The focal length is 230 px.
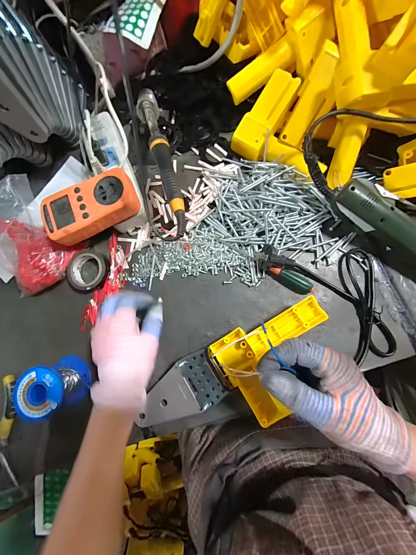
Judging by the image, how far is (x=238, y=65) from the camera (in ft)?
1.107

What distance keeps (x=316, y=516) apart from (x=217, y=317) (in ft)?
0.707

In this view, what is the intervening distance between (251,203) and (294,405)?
0.829ft

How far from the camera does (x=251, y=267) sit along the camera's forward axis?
12.82 inches

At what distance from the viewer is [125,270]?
350mm

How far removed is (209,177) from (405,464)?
0.384m

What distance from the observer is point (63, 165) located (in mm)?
395

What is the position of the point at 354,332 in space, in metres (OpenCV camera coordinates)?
(0.196, 0.074, 0.303)

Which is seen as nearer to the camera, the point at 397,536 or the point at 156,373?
the point at 397,536

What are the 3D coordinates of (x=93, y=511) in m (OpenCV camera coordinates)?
(-0.115, 0.234, 0.225)

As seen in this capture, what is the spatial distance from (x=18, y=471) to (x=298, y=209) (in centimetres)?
54.9

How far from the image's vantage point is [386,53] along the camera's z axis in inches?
9.22

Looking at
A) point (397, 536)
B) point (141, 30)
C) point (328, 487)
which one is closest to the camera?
point (397, 536)

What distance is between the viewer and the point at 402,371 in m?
0.785

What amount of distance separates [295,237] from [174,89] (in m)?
0.322

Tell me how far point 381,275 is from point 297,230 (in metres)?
0.129

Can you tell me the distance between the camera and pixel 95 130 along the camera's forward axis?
0.371 metres

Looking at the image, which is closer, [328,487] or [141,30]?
[328,487]

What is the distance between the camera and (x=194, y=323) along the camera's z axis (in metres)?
0.330

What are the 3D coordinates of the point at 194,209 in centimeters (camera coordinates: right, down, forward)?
(-2.2, -10.6, 35.1)

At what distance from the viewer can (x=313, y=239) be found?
0.332 meters

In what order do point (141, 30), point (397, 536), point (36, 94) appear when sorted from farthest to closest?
point (141, 30)
point (36, 94)
point (397, 536)

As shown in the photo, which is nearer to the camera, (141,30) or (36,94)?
(36,94)
